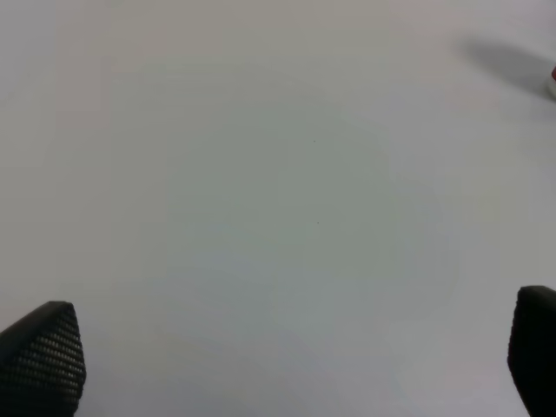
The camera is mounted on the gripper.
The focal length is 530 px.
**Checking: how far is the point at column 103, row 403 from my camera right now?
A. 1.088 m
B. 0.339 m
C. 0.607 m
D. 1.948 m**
B.

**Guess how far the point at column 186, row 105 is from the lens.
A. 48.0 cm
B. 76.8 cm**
A.

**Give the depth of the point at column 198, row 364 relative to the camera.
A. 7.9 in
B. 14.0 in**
B.

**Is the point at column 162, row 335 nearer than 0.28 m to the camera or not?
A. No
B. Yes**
A.

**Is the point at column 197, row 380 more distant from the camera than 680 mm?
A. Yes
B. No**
B.

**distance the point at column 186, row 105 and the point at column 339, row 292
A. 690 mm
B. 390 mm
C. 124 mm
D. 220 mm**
D.

